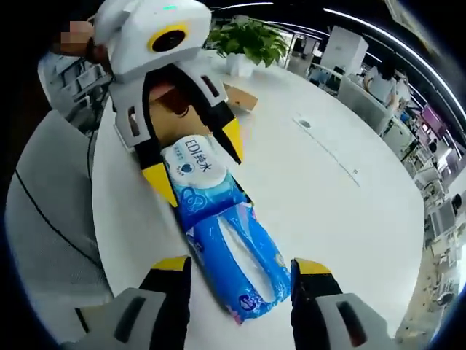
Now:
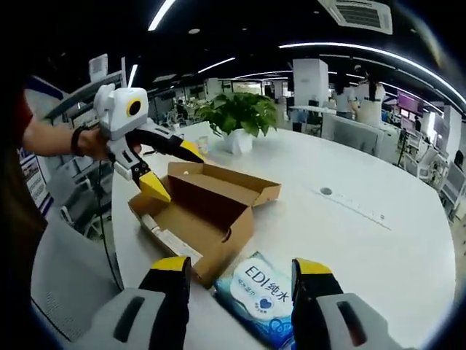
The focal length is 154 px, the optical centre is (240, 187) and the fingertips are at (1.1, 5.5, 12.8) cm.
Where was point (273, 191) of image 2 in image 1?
[246, 100]
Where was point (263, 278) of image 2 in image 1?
[197, 149]
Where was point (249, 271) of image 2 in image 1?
[188, 142]
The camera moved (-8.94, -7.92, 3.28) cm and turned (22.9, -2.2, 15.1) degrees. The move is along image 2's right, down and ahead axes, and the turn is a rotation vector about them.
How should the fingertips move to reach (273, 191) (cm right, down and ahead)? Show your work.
In image 1: (246, 100)
Lens distortion: too large to triangulate
Depth by eye ≈ 34.9 cm
Right of the camera ≈ 7.6 cm
Down from the camera ≈ 0.8 cm
Offset = (right, down, depth) - fingertips = (7.6, 0.8, 34.9) - (1.1, 5.5, 12.8) = (6.5, -4.7, 22.1) cm
Between the fingers? no
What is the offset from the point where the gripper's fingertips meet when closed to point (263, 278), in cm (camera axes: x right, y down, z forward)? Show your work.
In image 1: (197, 149)
Lens distortion: too large to triangulate
Depth by eye ≈ 18.8 cm
Right of the camera ≈ 3.3 cm
Down from the camera ≈ 12.7 cm
Offset = (right, down, depth) - fingertips = (3.3, 12.7, 18.8) - (1.1, 5.5, 12.8) = (2.2, 7.2, 6.0) cm
Between the fingers? no
